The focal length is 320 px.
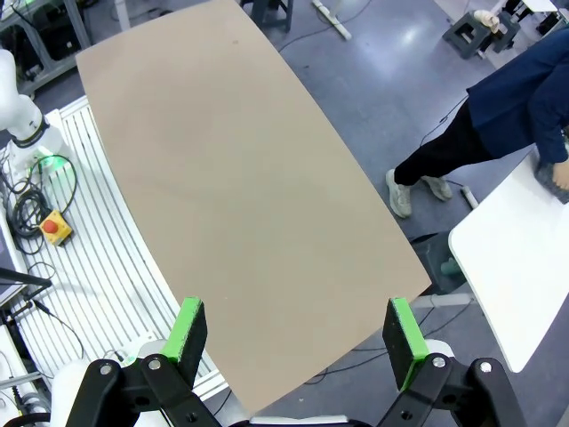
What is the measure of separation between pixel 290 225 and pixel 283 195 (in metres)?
0.080

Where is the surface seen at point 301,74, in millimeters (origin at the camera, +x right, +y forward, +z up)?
(107, 2024, 987)

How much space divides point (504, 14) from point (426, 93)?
1.716 m

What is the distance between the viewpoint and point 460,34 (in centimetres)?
246.4

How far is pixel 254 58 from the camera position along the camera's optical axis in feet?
3.012

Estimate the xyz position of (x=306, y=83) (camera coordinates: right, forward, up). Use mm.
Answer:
(135, 2009, 913)

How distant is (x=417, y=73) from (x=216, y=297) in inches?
94.23

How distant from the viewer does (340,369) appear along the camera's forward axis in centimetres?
158.6

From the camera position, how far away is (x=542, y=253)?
97.1 centimetres

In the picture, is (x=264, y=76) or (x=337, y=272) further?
(x=264, y=76)

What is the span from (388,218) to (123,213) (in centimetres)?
76.2

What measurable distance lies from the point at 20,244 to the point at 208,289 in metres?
0.657

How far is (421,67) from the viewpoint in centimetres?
230.1

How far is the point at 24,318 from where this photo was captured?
2.329 ft

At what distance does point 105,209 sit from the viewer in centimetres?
85.6

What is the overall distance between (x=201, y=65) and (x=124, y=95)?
9.81 inches

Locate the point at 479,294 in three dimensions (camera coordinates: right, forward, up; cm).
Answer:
(60.9, 86.9, -23.3)

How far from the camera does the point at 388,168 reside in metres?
1.956

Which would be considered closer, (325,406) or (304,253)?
(304,253)

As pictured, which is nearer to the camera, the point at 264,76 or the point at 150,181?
the point at 150,181

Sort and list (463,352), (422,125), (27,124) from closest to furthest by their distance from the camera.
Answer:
(27,124)
(463,352)
(422,125)

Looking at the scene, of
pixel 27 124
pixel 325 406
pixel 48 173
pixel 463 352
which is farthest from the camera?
pixel 463 352

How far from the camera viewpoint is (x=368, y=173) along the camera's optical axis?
1.916 metres
